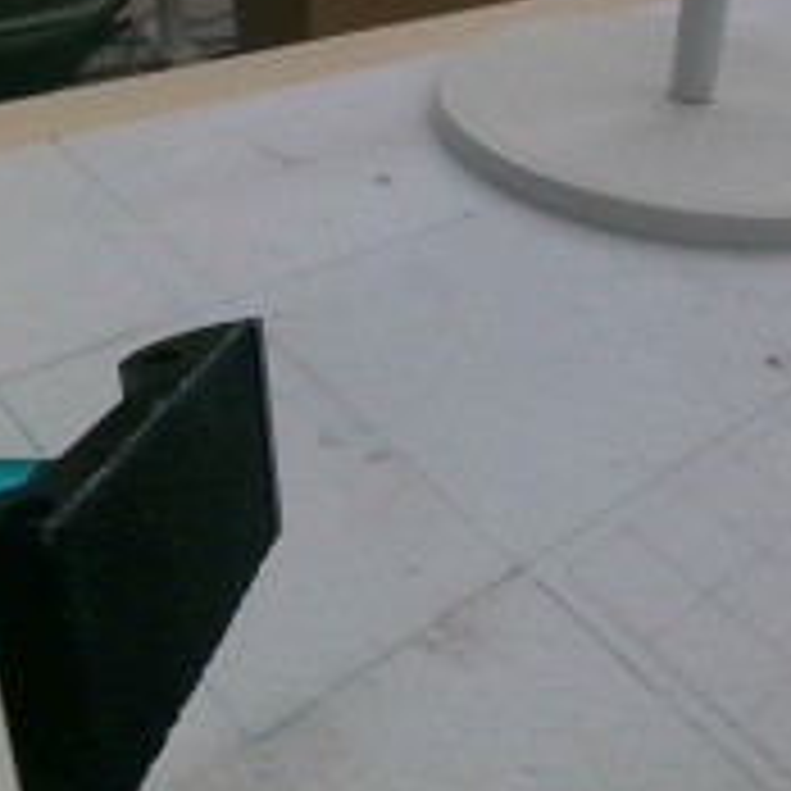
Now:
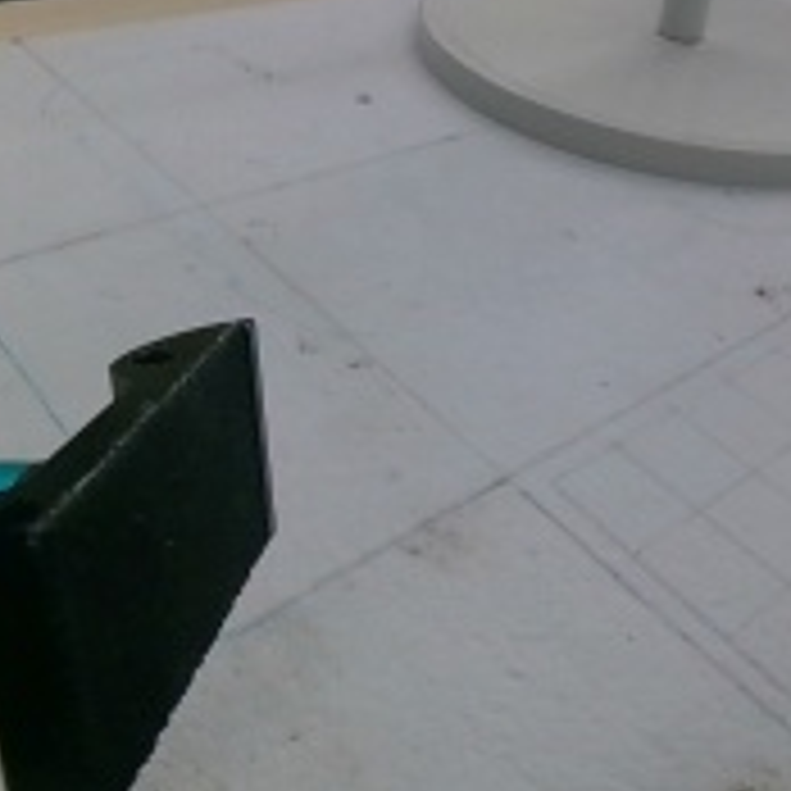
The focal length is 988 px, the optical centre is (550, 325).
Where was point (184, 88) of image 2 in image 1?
[211, 178]
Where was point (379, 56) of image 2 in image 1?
[398, 133]
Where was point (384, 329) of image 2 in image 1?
[403, 418]
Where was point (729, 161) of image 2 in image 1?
[740, 226]
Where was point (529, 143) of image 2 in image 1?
[544, 215]
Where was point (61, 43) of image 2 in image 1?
[95, 138]
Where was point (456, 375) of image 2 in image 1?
[473, 462]
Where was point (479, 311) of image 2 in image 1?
[495, 394]
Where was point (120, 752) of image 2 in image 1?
on the gripper
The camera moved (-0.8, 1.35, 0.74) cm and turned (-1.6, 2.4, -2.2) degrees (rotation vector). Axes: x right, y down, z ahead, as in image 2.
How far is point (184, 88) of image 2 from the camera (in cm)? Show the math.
In image 1: (211, 178)
Lens distortion: small
With the camera's turn undone = (211, 178) rotated by (1.6, -2.4, 2.2) degrees = (169, 133)
Disparity in y = 133 − 88 = 45 px
Pixels from centre = 133 − 325 = -192 px
Depth = (focal length × move down − pixels from centre × move ahead) / disparity = (988 × 1.35 − (-192) × 0.74) / 45 = (1333.8 − (-142.08)) / 45 = 1475.88 / 45 = 32.8 cm
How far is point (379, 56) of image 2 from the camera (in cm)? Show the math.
In image 1: (398, 133)
Lens distortion: small
With the camera's turn undone = (398, 133) rotated by (1.6, -2.4, 2.2) degrees = (362, 96)
Disparity in y = 96 − 56 = 40 px
Pixels from centre = 96 − 325 = -229 px
Depth = (focal length × move down − pixels from centre × move ahead) / disparity = (988 × 1.35 − (-229) × 0.74) / 40 = (1333.8 − (-169.46)) / 40 = 1503.26 / 40 = 37.6 cm
